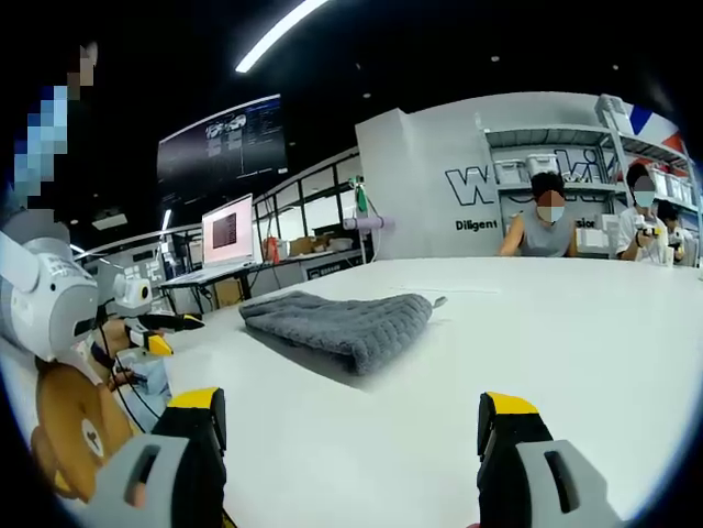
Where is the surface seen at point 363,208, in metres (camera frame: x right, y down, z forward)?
(0.105, -0.927, 2.820)

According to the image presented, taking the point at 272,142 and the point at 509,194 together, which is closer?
the point at 272,142

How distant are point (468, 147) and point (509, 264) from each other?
2.502m

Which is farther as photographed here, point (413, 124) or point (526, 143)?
point (413, 124)

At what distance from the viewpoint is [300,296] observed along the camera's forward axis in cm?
53.5

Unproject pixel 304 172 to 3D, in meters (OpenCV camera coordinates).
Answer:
(-1.132, -2.488, 4.743)

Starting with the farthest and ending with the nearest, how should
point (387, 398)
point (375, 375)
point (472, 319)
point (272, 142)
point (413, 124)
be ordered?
point (413, 124), point (272, 142), point (472, 319), point (375, 375), point (387, 398)

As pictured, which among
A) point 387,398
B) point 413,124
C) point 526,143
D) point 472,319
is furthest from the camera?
point 413,124

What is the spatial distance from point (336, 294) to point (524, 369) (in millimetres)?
578

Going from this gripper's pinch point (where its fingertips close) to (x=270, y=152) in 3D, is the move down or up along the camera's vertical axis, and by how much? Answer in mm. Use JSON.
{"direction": "up", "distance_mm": 530}

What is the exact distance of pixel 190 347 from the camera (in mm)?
407

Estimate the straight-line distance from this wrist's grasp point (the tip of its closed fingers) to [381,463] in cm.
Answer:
8.7

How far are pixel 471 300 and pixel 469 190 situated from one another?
2.700 meters

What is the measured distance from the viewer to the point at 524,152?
1.879 metres

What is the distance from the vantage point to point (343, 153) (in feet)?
13.243

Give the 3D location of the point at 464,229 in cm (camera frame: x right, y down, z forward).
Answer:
(142.1, -68.2, 271.4)

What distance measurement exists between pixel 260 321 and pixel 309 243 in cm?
306.8

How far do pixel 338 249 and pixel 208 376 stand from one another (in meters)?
2.929

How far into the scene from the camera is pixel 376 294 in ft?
2.128

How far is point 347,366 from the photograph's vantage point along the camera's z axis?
0.297 metres

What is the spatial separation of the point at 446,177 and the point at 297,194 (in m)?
3.574

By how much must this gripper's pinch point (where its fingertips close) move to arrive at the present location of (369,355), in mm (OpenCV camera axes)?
(6, 30, 129)

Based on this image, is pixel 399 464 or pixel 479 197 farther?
pixel 479 197

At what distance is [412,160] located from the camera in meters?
2.687

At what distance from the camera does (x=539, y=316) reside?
12.14 inches

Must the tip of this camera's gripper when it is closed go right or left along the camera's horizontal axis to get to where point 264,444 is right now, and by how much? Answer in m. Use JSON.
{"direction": "left", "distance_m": 0.096}

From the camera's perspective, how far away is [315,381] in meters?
0.272
